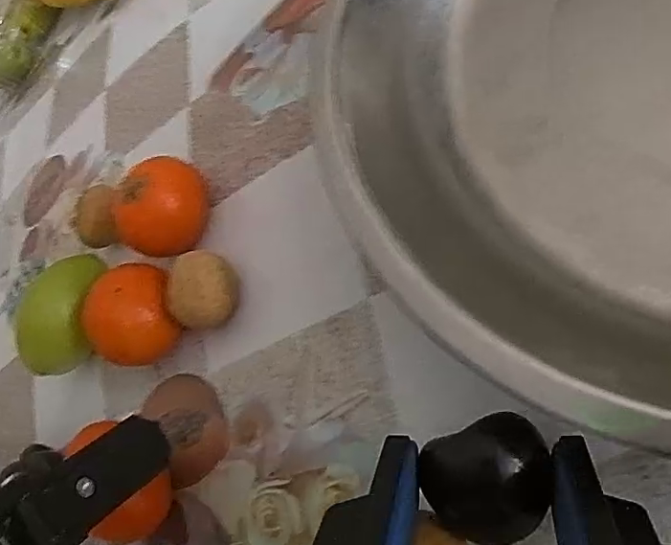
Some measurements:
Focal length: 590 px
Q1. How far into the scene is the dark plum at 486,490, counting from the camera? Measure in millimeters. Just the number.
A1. 103

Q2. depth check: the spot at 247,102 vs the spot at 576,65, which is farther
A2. spot at 247,102

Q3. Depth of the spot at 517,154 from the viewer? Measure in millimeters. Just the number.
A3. 149

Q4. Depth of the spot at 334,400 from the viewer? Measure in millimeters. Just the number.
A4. 162

